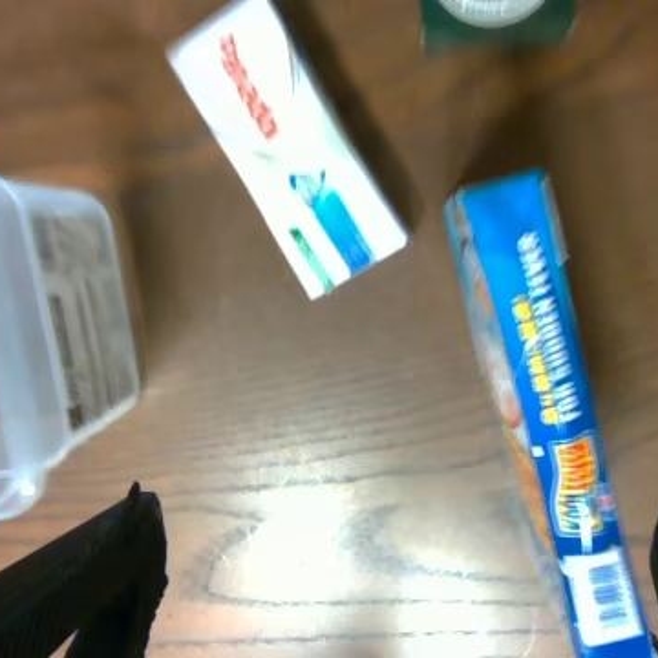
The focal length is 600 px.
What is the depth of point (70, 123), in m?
0.285
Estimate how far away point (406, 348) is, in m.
0.292
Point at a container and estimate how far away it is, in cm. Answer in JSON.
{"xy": [41, 348], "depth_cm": 21.5}
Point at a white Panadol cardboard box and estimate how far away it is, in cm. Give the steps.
Pixel: (244, 74)
Opposite edges: (238, 171), (331, 117)
Size in the image = √((331 - 238)² + (171 - 117)²) = 108 px
Real size ≈ 4.7 cm
Distance from the camera = focal length × real size / size in the image = 600 × 4.7 / 108 = 26.1 cm
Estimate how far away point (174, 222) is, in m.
0.289
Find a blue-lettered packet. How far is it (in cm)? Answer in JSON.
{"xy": [499, 212], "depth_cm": 17.5}
